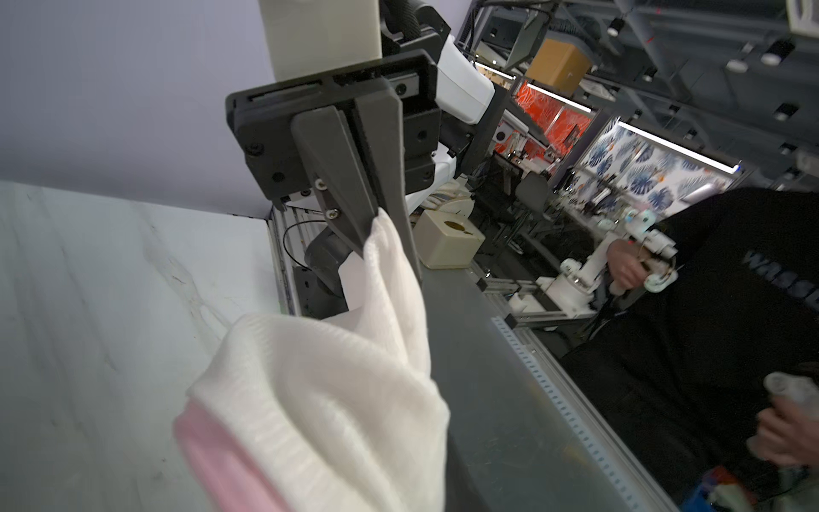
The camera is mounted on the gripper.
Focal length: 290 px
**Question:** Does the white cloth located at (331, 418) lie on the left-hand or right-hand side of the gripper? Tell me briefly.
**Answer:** Left, judging by the image.

